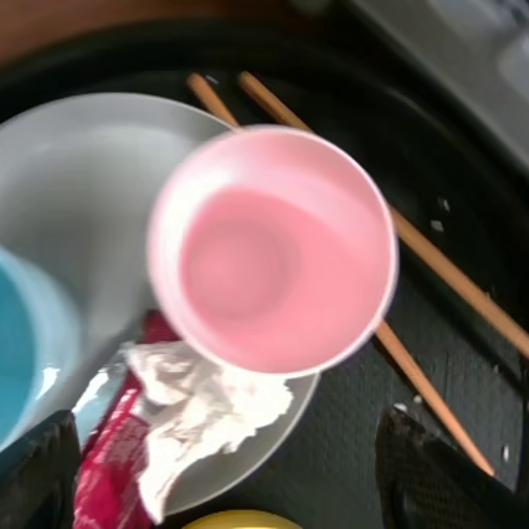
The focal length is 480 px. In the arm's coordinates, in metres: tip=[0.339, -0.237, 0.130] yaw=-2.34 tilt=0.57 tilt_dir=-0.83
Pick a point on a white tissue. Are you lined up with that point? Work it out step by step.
White tissue: pixel (221, 401)
Going straight down, the gripper lands at: (216, 369)
Error right in the image ≈ 0.003 m
Error up in the image ≈ -0.014 m
Image right, in the arm's axes = (cos(yaw), sin(yaw)) = (cos(-2.34), sin(-2.34)) = (-0.696, -0.718)
Image up, in the arm's axes = (-sin(yaw), cos(yaw)) = (0.718, -0.696)
Move = error right * image right + error up * image up = 0.003 * (-0.696, -0.718) + (-0.014) * (0.718, -0.696) = (-0.012, 0.008) m
Goal = tip + move = (0.339, -0.237) + (-0.012, 0.008) = (0.327, -0.229) m
Distance to move = sqrt((-0.012)^2 + 0.008^2) = 0.014 m
Lined up (within 0.02 m)? 0.014 < 0.02, so yes
